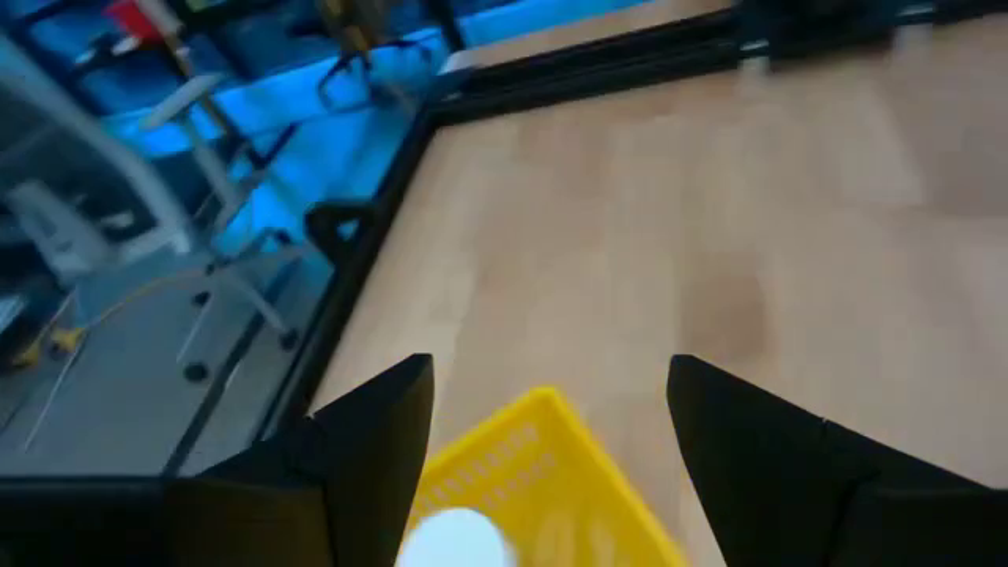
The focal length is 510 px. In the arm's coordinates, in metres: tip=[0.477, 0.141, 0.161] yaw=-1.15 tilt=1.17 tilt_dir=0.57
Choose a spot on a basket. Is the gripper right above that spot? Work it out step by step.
Basket: at (526, 471)
Spot straight below the gripper: (640, 547)
Gap right in the picture ≈ -0.050 m
Gap up in the picture ≈ 0.049 m
Picture right, in the arm's axes = (cos(yaw), sin(yaw)) = (cos(-1.15), sin(-1.15)) = (0.408, -0.913)
Picture up, in the arm's axes = (-sin(yaw), cos(yaw)) = (0.913, 0.408)
Move = gap right × picture right + gap up × picture up = -0.050 × (0.408, -0.913) + 0.049 × (0.913, 0.408) = (0.024, 0.066) m
Goal = tip + move = (0.477, 0.141) + (0.024, 0.066) = (0.501, 0.207) m
Length of the move = √(0.024² + 0.066²) = 0.070 m
Lined up (within 0.02 m)? 0.070 ≥ 0.02, so no
